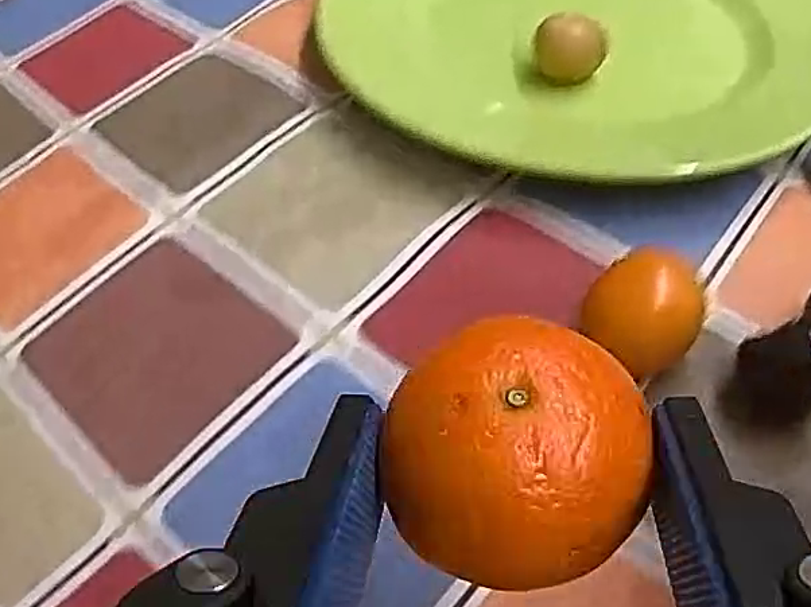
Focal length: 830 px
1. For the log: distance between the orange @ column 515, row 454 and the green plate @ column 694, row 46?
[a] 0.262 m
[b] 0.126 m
[a]
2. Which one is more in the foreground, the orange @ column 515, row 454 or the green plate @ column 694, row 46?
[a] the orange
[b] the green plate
[a]
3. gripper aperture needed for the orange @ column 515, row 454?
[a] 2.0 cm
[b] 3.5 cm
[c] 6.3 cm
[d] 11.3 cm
[b]
